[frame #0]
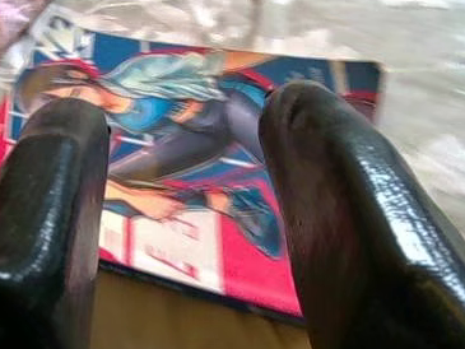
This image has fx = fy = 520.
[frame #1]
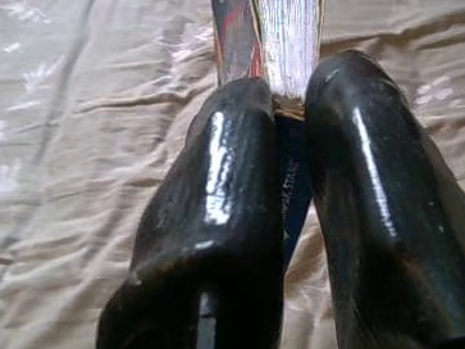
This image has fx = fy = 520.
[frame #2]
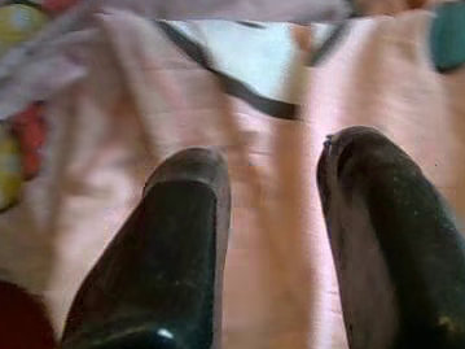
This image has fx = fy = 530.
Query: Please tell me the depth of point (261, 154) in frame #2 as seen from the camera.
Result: About 27.2cm.
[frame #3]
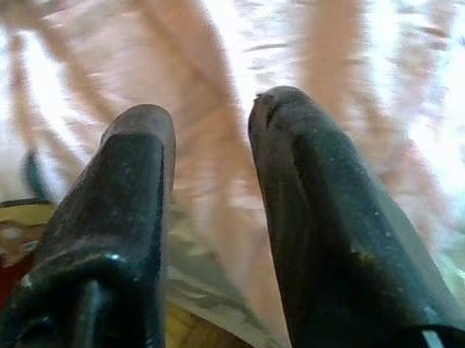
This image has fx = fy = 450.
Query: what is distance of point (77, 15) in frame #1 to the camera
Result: I'd say 71.0cm.
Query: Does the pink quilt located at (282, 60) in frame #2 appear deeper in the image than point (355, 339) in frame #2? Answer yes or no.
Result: Yes
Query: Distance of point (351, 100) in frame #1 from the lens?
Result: Approximately 7.5cm.
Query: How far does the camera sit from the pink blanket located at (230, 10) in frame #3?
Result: About 20.0cm.
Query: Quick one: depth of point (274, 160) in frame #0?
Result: 9.7cm from the camera.
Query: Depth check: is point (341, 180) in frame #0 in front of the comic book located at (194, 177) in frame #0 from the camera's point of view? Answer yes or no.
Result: Yes
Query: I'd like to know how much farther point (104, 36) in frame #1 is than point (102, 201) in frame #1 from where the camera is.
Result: About 17.6cm.
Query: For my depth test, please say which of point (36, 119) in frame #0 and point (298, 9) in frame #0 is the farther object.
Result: My answer is point (298, 9) in frame #0.
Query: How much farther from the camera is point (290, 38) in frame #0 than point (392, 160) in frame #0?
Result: I'd say 23.9cm.
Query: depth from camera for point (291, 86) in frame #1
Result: The depth is 10.2cm.
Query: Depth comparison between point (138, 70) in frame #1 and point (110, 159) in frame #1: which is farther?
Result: Point (138, 70) in frame #1 is deeper.
